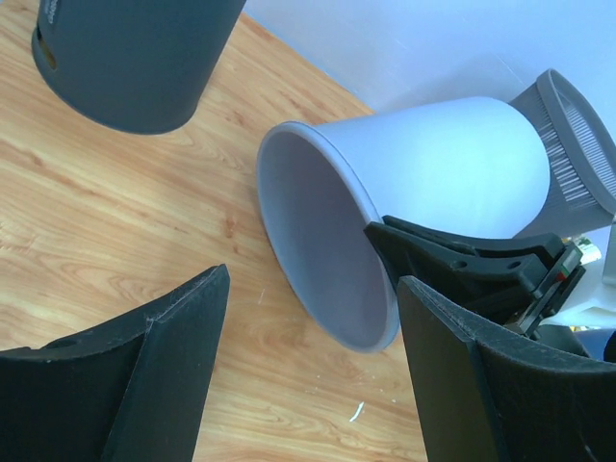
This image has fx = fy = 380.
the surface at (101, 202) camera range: 0.393 m
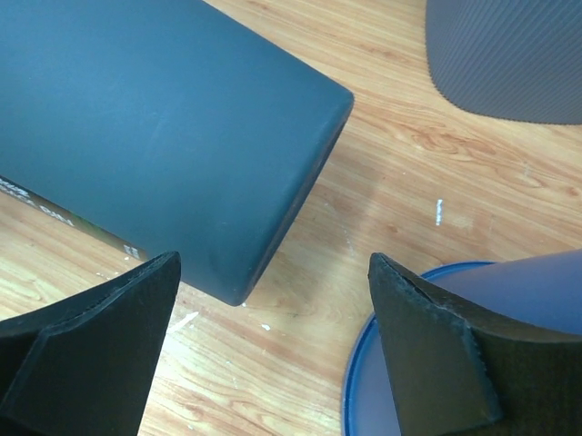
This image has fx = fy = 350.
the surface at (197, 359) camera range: 0.281 m
